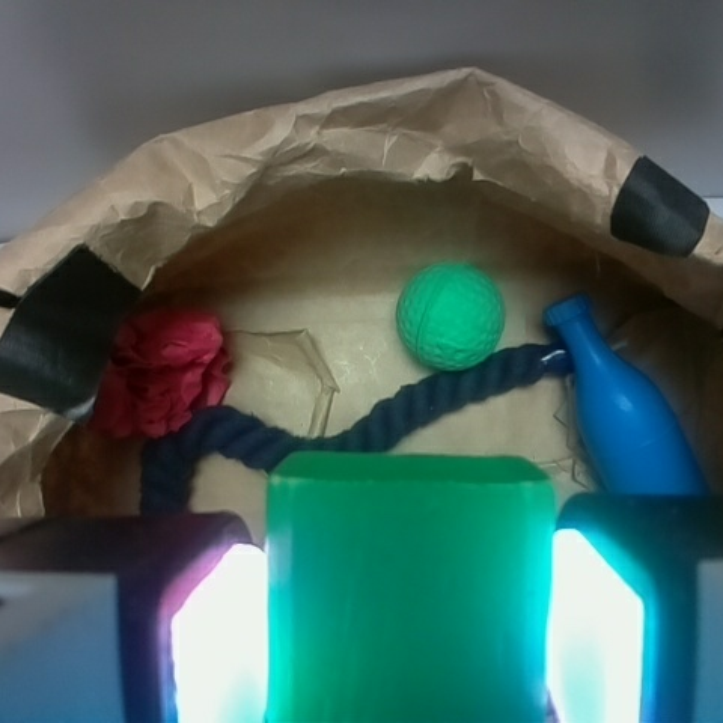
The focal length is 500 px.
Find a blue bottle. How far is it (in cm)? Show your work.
Pixel: (622, 420)
Edges: (577, 423), (656, 386)
Span in pixels = sqrt((656 - 577)^2 + (423 - 386)^2) = 87 px
Physical span ≈ 3.1 cm
Distance from the camera = focal length * physical span / span in pixels = 500 * 3.1 / 87 = 17.8 cm
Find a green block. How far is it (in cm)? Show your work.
Pixel: (410, 588)
Edges: (268, 587), (550, 587)
Span in pixels = 550 - 268 = 282 px
Physical span ≈ 3.9 cm
Distance from the camera = focal length * physical span / span in pixels = 500 * 3.9 / 282 = 6.9 cm
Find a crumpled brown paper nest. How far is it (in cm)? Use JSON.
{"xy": [378, 134], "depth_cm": 12.3}
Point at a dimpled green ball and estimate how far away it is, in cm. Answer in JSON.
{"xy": [449, 314], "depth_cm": 17.6}
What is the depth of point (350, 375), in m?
0.207
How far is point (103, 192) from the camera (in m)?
0.112
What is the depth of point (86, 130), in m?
0.141
